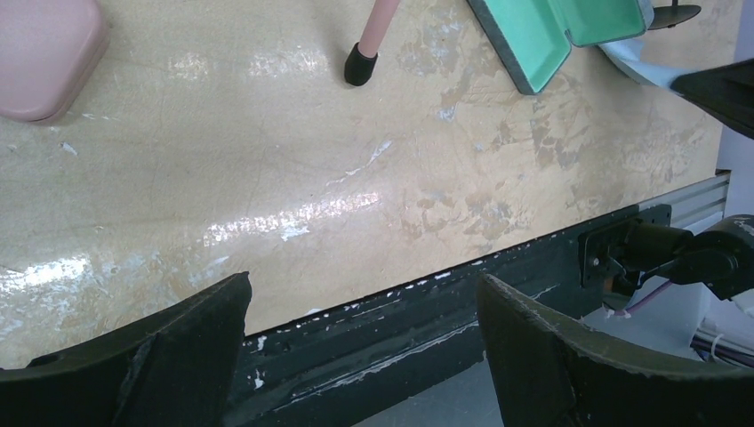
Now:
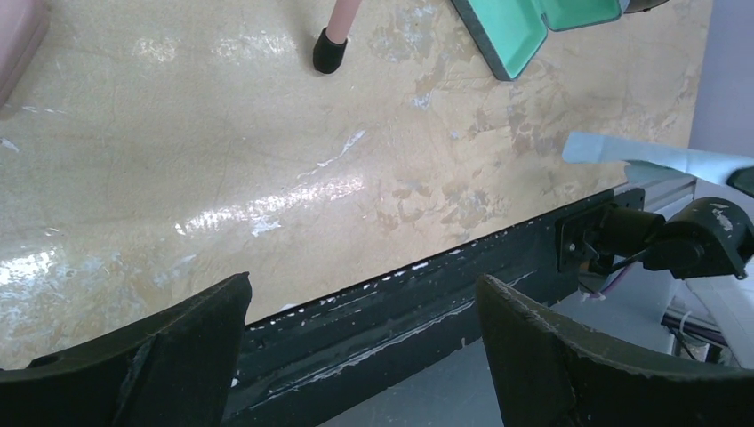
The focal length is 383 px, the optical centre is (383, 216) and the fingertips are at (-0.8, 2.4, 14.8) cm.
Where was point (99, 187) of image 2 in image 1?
[144, 189]
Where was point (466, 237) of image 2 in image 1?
[488, 249]
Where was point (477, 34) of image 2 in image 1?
[502, 49]
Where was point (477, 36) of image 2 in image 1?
[501, 52]
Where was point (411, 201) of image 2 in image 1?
[435, 210]
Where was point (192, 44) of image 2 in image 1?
[234, 58]
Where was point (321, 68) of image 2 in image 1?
[352, 80]
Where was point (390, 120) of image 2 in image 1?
[416, 131]
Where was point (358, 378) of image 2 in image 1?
[380, 386]
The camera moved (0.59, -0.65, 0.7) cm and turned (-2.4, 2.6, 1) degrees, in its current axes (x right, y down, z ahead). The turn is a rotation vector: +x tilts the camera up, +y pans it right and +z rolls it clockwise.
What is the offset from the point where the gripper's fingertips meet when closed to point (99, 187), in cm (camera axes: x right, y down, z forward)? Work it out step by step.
Same point in image 1: (144, 189)
Lens distortion: small
Without the rotation = (144, 189) rotated by (2.4, -2.6, -1) degrees = (118, 176)
Shift in x = 118 - 99 = 19 px
Pixels from centre = 118 - 383 = -265 px
Depth = (focal length · move right - pixels from centre · move ahead) / shift = (383 · 0.59 - (-265) · 0.7) / 19 = (225.97 - (-185.5)) / 19 = 411.47 / 19 = 21.7 cm
Right of the camera ≈ -16.3 cm
Down from the camera ≈ -1.7 cm
Offset = (right, down, depth) - fingertips = (-16.3, -1.7, 21.7) - (-0.8, 2.4, 14.8) = (-15.5, -4.1, 6.9) cm
Between the fingers? no
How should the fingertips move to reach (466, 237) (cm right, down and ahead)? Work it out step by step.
Same point in image 1: (488, 249)
Lens distortion: small
Without the rotation = (488, 249) rotated by (2.4, -2.6, -1) degrees = (470, 231)
Shift in y = 231 - 237 = -6 px, too small to triangulate
Depth ≈ 38.3 cm
Right of the camera = (x - centre x) · depth / focal length = (466 - 383) · 38.3 / 383 = 8.3 cm
Down from the camera = (y - centre y) · depth / focal length = (237 - 216) · 38.3 / 383 = 2.1 cm
Offset = (right, down, depth) - fingertips = (8.3, 2.1, 38.3) - (-0.8, 2.4, 14.8) = (9.1, -0.3, 23.5) cm
Between the fingers? no
